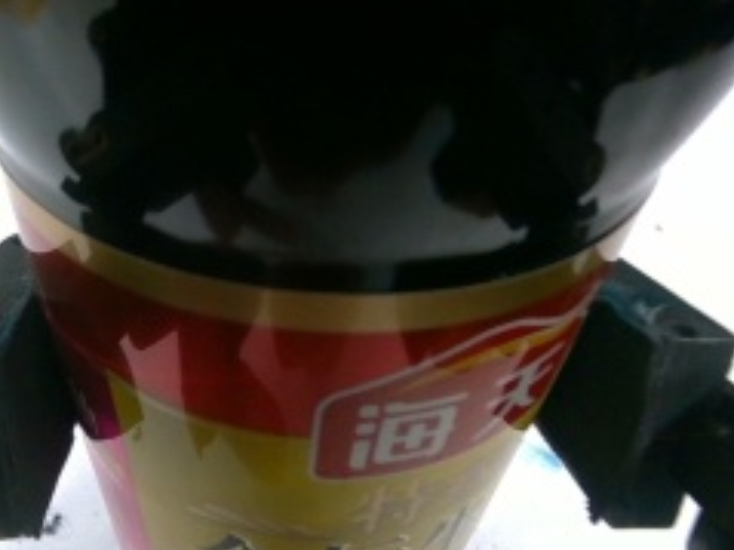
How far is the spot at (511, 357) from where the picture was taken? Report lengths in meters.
0.064
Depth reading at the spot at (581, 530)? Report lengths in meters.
0.166
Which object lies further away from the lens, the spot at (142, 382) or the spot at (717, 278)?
spot at (717, 278)
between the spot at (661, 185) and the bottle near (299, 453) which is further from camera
spot at (661, 185)
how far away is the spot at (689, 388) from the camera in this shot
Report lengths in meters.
0.082
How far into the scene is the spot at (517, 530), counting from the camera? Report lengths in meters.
0.165
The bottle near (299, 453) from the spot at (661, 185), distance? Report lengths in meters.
0.236
